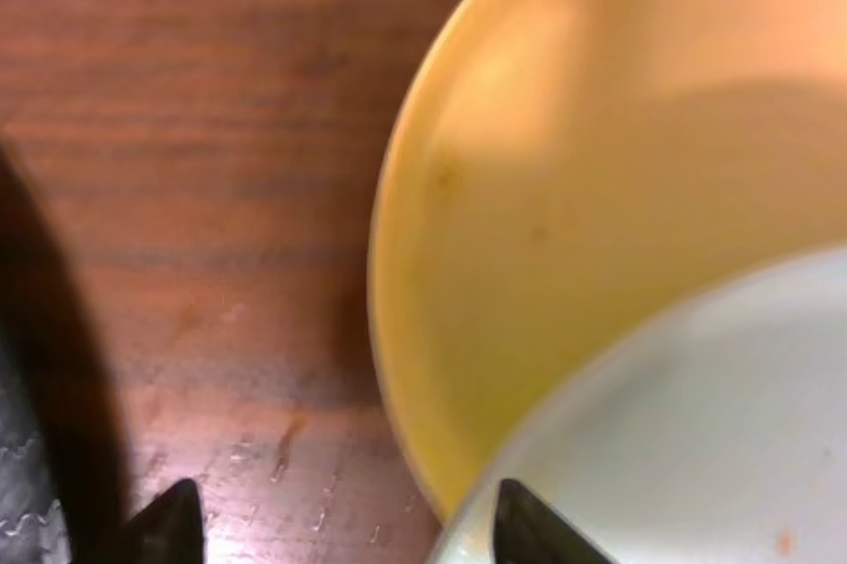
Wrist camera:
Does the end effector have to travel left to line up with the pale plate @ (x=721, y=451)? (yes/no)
No

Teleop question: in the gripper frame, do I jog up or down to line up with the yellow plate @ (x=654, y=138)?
up

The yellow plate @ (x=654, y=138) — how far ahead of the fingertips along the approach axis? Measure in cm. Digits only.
8.1

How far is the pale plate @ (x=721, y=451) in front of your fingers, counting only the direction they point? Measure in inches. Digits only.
1.8

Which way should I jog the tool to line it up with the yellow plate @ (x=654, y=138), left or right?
right

